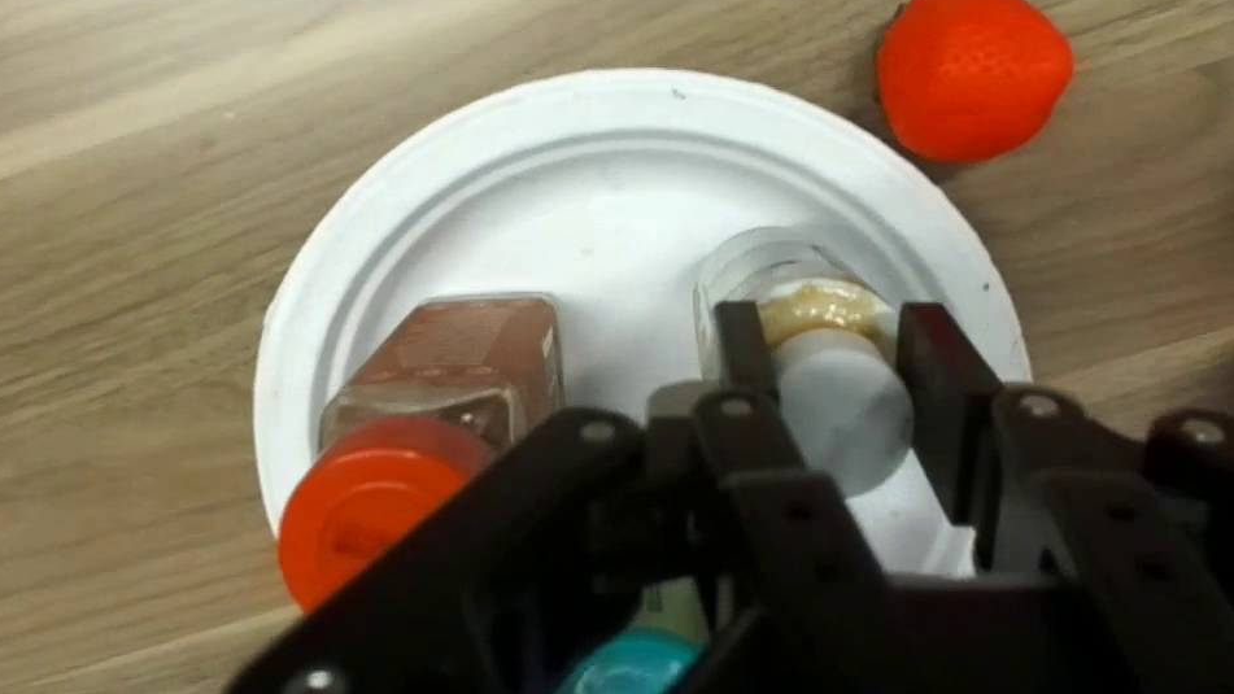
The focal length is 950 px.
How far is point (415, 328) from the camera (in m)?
0.24
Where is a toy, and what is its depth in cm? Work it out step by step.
Location: (975, 73)
Opposite edges: (889, 24), (1042, 126)
Span in the image = √((1042 - 889)² + (126 - 24)²) = 184 px
Real span ≈ 4.4 cm
Distance from the camera = focal length · real span / span in the image = 950 · 4.4 / 184 = 22.7 cm
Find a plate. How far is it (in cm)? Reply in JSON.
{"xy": [613, 199], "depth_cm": 26.9}
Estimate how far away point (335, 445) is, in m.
0.18
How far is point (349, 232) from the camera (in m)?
0.26
